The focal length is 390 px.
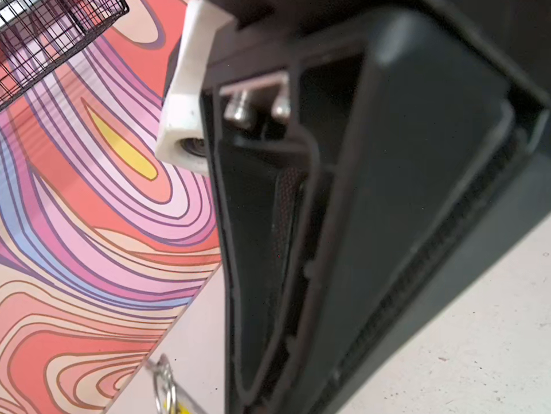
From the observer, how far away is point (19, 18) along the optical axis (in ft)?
1.61

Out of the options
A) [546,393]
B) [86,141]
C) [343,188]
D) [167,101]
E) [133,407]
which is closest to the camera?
[343,188]

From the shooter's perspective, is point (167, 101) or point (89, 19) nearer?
point (167, 101)

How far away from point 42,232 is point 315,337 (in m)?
0.59

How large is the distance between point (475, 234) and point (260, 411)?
0.05 meters

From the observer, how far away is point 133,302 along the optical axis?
2.064 ft

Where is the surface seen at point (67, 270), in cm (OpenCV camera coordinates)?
(-31.4, 9.1, 56.6)

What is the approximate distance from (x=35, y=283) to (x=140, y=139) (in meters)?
0.26

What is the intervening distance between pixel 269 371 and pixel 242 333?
0.01 m

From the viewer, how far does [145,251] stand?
25.17 inches

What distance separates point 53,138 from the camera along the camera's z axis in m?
0.55

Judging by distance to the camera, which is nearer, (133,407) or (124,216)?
(133,407)

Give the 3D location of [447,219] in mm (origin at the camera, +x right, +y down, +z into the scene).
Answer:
(27, 2, 62)

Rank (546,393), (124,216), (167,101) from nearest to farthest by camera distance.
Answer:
(167,101) < (546,393) < (124,216)

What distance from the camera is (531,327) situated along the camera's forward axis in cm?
34.3

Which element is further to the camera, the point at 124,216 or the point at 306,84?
the point at 124,216

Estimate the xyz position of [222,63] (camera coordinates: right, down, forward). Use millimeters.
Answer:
(-12, -29, 87)

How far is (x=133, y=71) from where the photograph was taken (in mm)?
617

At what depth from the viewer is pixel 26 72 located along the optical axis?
0.52 metres

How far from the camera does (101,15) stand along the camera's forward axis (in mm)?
566

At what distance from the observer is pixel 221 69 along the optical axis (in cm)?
8.7

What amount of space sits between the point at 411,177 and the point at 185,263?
665 millimetres

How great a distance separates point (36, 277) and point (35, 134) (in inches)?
7.49
